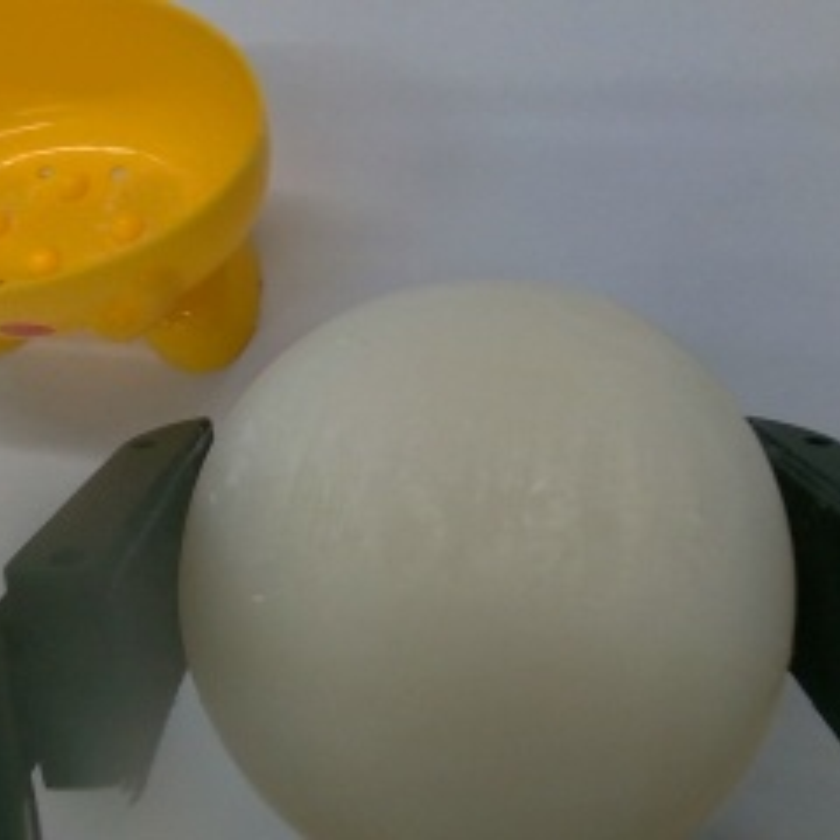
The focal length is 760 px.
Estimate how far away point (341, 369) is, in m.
0.073
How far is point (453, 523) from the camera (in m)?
0.065
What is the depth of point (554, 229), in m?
0.179
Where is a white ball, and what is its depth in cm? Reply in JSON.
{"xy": [484, 586], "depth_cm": 6.4}
